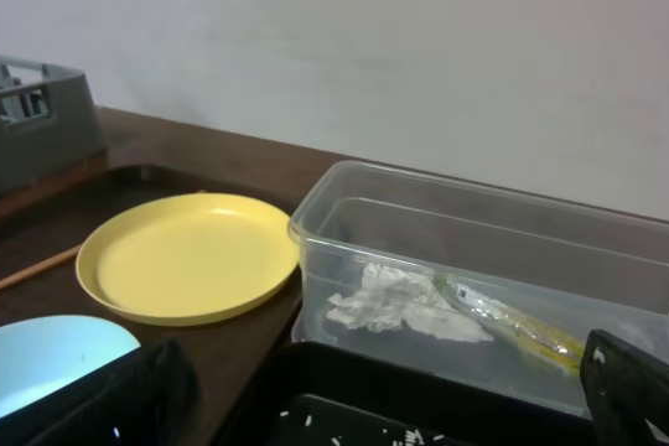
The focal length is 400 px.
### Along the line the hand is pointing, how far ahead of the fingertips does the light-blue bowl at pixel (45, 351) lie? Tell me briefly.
Close to 0.109 metres.

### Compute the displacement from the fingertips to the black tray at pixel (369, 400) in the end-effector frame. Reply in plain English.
Roughly 0.004 metres to the left, 0.140 metres down and 0.114 metres forward.

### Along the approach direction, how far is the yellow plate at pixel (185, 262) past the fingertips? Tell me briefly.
The yellow plate at pixel (185, 262): 0.240 metres.

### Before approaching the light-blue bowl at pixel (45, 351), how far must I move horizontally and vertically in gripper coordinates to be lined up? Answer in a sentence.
Aligning the claw with the light-blue bowl at pixel (45, 351) in gripper coordinates takes 0.196 metres to the left and 0.097 metres down.

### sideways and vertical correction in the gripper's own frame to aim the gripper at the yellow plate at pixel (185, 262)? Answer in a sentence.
Aligning the claw with the yellow plate at pixel (185, 262) in the gripper's own frame takes 0.173 metres to the left and 0.112 metres down.

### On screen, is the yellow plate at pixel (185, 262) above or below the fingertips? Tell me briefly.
The yellow plate at pixel (185, 262) appears above the fingertips in the picture.

